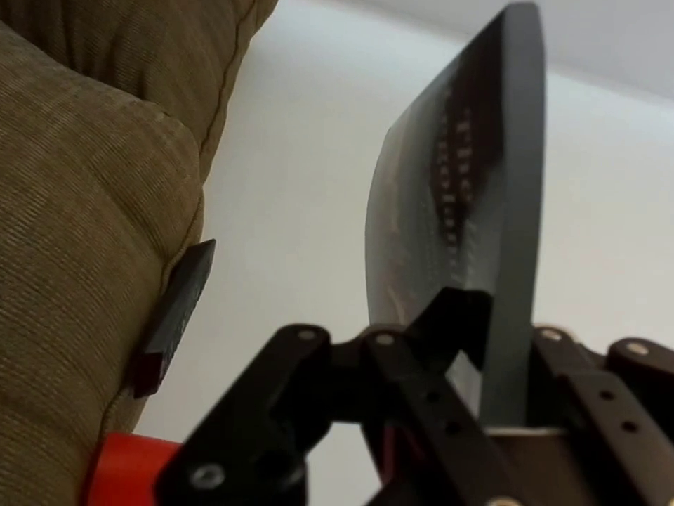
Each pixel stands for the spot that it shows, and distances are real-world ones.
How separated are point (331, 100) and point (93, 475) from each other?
69.8 cm

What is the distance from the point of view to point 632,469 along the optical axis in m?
0.07

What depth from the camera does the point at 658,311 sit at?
2.379 feet

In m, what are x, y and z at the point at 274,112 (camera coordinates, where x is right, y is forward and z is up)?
(-0.100, 0.849, 0.230)

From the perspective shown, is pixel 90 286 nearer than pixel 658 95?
Yes

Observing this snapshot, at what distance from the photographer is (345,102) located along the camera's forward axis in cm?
88.1

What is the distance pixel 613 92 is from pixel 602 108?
65mm

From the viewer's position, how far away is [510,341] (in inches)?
4.74

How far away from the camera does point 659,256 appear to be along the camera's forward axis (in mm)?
782

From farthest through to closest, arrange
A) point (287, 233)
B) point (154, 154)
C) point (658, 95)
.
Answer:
point (658, 95) → point (287, 233) → point (154, 154)

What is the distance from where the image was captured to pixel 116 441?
0.34m

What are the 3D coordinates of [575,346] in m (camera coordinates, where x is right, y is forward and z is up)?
(0.057, 0.120, -0.022)

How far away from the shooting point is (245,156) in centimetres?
79.5

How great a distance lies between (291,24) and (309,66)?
11.6 cm

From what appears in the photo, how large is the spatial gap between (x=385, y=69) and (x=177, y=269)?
2.062 ft

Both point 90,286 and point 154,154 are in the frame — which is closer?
point 90,286

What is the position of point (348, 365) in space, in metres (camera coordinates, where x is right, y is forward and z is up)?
(0.003, 0.112, -0.024)

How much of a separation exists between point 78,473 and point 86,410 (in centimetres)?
3.5

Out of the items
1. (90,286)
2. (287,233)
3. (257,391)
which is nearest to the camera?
(257,391)

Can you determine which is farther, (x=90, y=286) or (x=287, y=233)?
(x=287, y=233)

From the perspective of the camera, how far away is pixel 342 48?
0.95 m

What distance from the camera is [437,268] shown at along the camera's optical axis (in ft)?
0.50

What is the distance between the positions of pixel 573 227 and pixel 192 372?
598 millimetres
